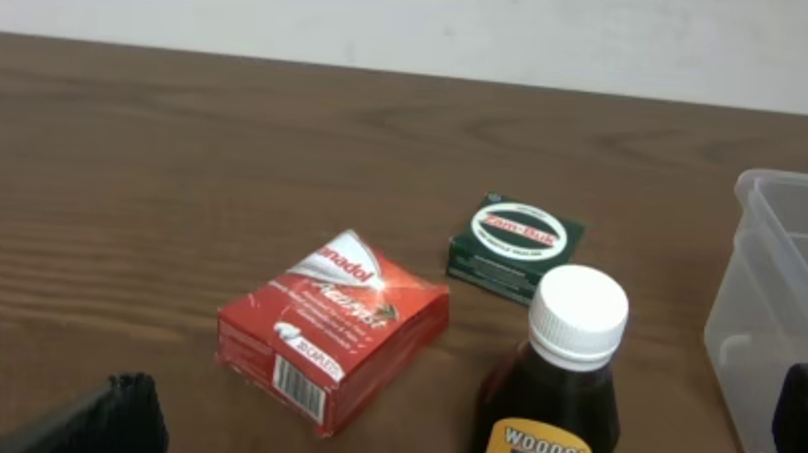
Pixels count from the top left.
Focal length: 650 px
Where would you grab the dark bottle @ (543,434), its left or right side, to pull it in toward the middle of the image? -> left
Cutting away the image from the bottom up, is the dark bottle @ (543,434) gone before the white cap @ (579,308)? -> yes
If you ran np.flipud on the photo, which side would the white cap @ (579,308) appear on, left or right? -> right
